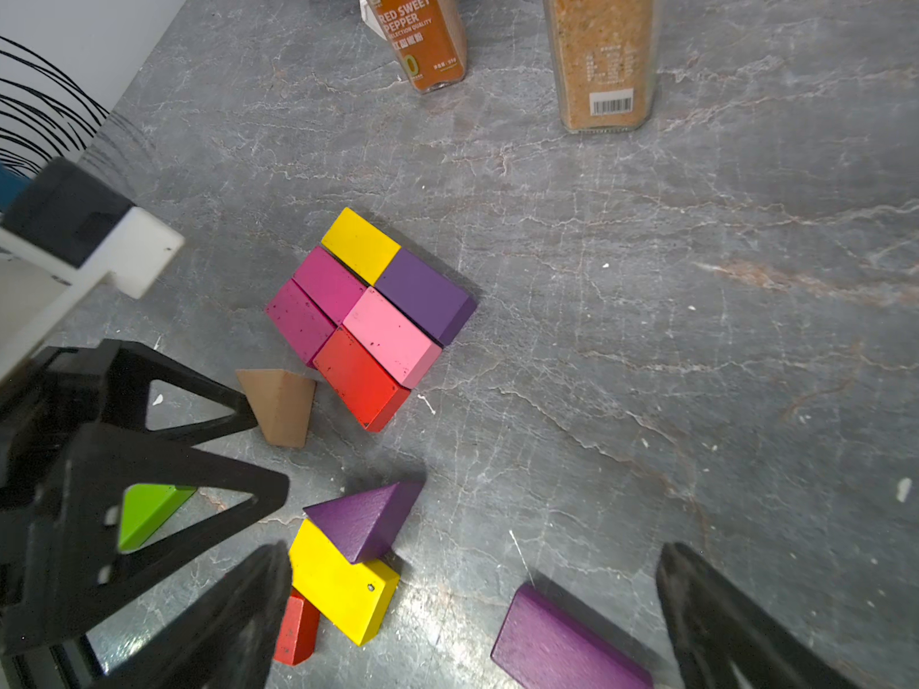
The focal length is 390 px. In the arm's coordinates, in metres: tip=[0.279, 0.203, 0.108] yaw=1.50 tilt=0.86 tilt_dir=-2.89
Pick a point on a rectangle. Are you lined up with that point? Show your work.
Rectangle: pixel (406, 352)
Spot straight below the gripper: (547, 527)
Error right in the image ≈ -0.073 m
Error up in the image ≈ 0.083 m
Image right, in the arm's axes = (cos(yaw), sin(yaw)) = (cos(1.50), sin(1.50)) = (0.071, 0.997)
Image up, in the arm's axes = (-sin(yaw), cos(yaw)) = (-0.997, 0.071)
Move = error right * image right + error up * image up = -0.073 * (0.071, 0.997) + 0.083 * (-0.997, 0.071) = (-0.088, -0.067) m
New position = tip + move = (0.279, 0.203) + (-0.088, -0.067) = (0.191, 0.136) m
Distance to move = sqrt((-0.088)^2 + (-0.067)^2) = 0.111 m
Lined up (within 0.02 m)? 0.111 >= 0.02, so no
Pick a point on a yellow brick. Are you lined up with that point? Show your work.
Yellow brick: pixel (360, 245)
Spot straight below the gripper: (547, 527)
Error right in the image ≈ -0.111 m
Error up in the image ≈ 0.156 m
Image right, in the arm's axes = (cos(yaw), sin(yaw)) = (cos(1.50), sin(1.50)) = (0.071, 0.997)
Image up, in the arm's axes = (-sin(yaw), cos(yaw)) = (-0.997, 0.071)
Move = error right * image right + error up * image up = -0.111 * (0.071, 0.997) + 0.156 * (-0.997, 0.071) = (-0.163, -0.100) m
New position = tip + move = (0.279, 0.203) + (-0.163, -0.100) = (0.116, 0.103) m
Distance to move = sqrt((-0.163)^2 + (-0.100)^2) = 0.191 m
Lined up (within 0.02 m)? 0.191 >= 0.02, so no
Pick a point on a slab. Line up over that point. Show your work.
Slab: pixel (425, 295)
Spot straight below the gripper: (547, 527)
Error right in the image ≈ -0.062 m
Error up in the image ≈ 0.115 m
Image right, in the arm's axes = (cos(yaw), sin(yaw)) = (cos(1.50), sin(1.50)) = (0.071, 0.997)
Image up, in the arm's axes = (-sin(yaw), cos(yaw)) = (-0.997, 0.071)
Move = error right * image right + error up * image up = -0.062 * (0.071, 0.997) + 0.115 * (-0.997, 0.071) = (-0.119, -0.054) m
New position = tip + move = (0.279, 0.203) + (-0.119, -0.054) = (0.160, 0.149) m
Distance to move = sqrt((-0.119)^2 + (-0.054)^2) = 0.131 m
Lined up before the move (within 0.02 m)? 0.131 >= 0.02, so no
